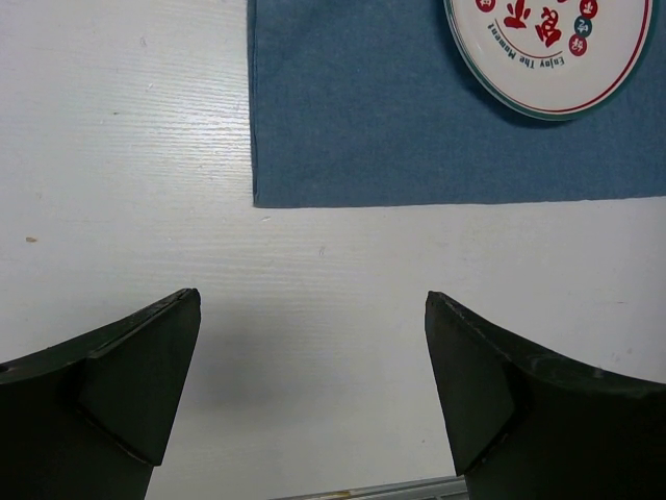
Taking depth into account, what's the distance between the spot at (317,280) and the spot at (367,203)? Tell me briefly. My estimate is 7.2 centimetres.
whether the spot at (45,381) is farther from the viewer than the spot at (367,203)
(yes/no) No.
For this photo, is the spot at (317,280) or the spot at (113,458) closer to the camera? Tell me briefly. The nearer one is the spot at (113,458).
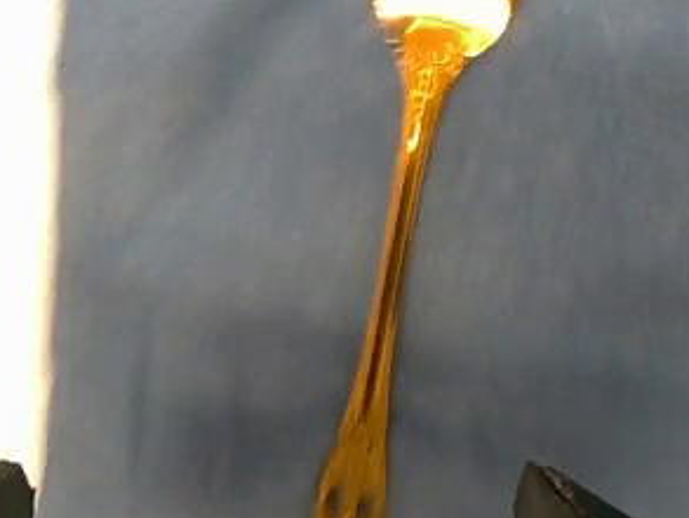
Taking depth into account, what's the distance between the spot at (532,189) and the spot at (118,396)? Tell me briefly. My estimate is 10.3 centimetres.
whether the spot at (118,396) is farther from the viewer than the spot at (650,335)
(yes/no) Yes.
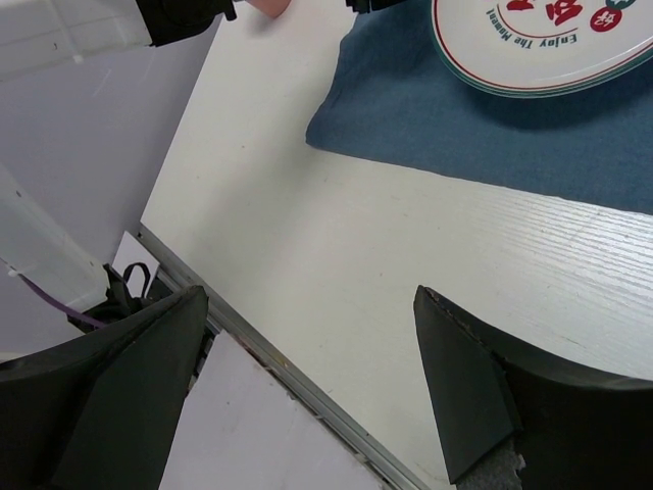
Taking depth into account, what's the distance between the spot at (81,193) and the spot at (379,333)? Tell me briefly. My estimate is 66.7 centimetres.
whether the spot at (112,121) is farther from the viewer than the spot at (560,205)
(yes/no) Yes.
